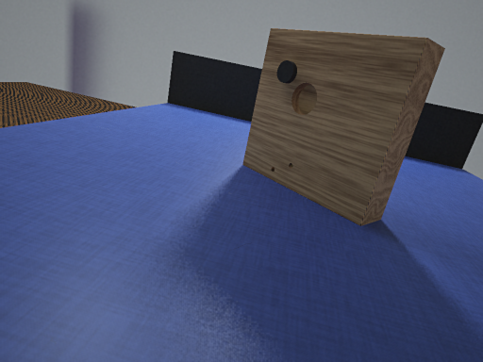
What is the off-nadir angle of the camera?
About 71°

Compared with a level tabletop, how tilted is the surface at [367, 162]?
About 90°

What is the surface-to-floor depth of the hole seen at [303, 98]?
About 0.5 inches

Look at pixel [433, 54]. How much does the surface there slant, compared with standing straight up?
About 0°

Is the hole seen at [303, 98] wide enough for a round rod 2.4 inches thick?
No

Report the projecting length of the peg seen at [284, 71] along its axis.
About 0.3 inches

